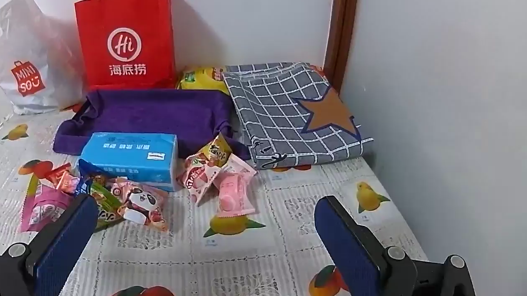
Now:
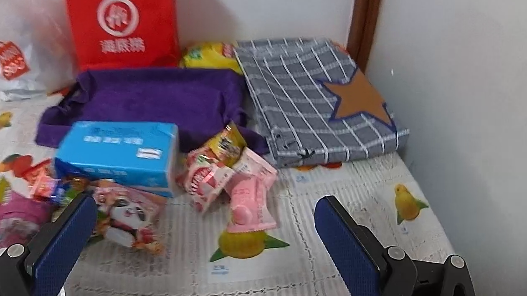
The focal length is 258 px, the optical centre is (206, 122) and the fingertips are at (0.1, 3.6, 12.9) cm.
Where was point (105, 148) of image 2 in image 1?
[121, 152]
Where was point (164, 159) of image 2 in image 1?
[167, 160]
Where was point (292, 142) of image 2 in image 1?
[267, 148]
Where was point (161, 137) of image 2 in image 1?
[164, 144]
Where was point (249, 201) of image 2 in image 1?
[233, 192]
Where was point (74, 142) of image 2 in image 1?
[94, 148]
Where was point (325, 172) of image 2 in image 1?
[296, 172]
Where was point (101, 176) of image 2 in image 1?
[117, 174]
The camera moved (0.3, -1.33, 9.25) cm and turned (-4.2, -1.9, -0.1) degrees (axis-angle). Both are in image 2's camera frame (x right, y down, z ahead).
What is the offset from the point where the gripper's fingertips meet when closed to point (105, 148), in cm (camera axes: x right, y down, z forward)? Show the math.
Match in image 1: (121, 152)
Lens distortion: small
With the camera's turn undone = (121, 152) rotated by (4.2, 1.9, 0.1) degrees = (131, 133)
Shift in x = 131 - 105 = 26 px
Pixels from centre = 131 - 206 = -75 px
Depth = (focal length * move right - pixels from centre * move ahead) / shift = (258 * 0.3 - (-75) * 9.25) / 26 = (77.4 - (-693.75)) / 26 = 771.15 / 26 = 29.7 cm
Right of the camera: about -12.3 cm
Down from the camera: about 3.2 cm
Offset = (right, down, depth) - fingertips = (-12.3, 3.2, 29.7) - (0.1, 3.6, 12.9) = (-12.4, -0.4, 16.8) cm
If I closed now, would that point be between the fingertips? no
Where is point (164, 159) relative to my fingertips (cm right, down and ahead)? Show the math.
Match in image 1: (167, 160)
Lens distortion: small
With the camera's turn undone = (167, 160) rotated by (4.2, 1.9, 0.1) degrees = (176, 141)
Shift in y = 141 - 159 = -18 px
Pixels from centre = 141 - 122 = 19 px
Depth = (focal length * move down - pixels from centre * move ahead) / shift = (258 * (-1.33) - 19 * 9.25) / (-18) = (-343.14 - 175.75) / (-18) = -518.89 / (-18) = 28.8 cm
Right of the camera = (x - centre x) * depth / focal length = (164 - 206) * 28.8 / 258 = -4.7 cm
Down from the camera = (y - centre y) * depth / focal length = (159 - 122) * 28.8 / 258 = 4.1 cm
Offset = (right, down, depth) - fingertips = (-4.7, 4.1, 28.8) - (0.1, 3.6, 12.9) = (-4.8, 0.5, 15.9) cm
If I closed now, would that point be between the fingertips? no
